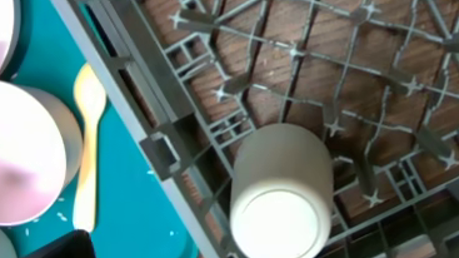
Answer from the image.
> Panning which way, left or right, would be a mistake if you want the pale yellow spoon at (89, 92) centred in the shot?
right
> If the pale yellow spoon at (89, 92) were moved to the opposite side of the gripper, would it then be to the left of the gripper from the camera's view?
no
